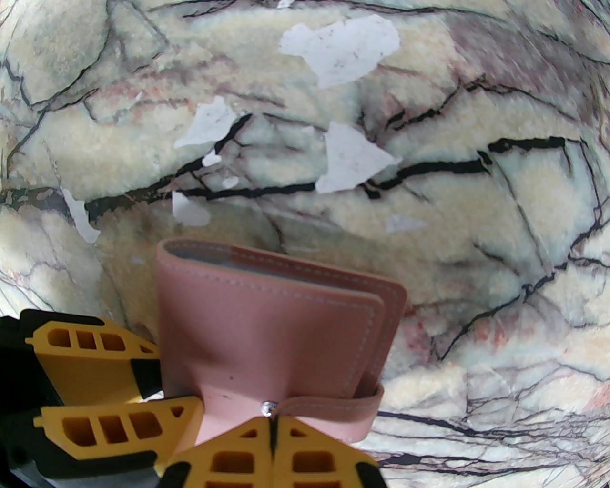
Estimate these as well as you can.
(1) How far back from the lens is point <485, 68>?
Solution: 0.075 metres.
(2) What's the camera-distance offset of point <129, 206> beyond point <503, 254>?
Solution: 0.029 metres.
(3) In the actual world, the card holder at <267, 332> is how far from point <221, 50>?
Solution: 0.096 metres.
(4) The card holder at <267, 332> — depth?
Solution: 0.098 metres.
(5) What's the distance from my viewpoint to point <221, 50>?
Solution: 0.094 metres.
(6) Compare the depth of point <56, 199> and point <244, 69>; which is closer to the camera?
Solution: Point <244, 69>.
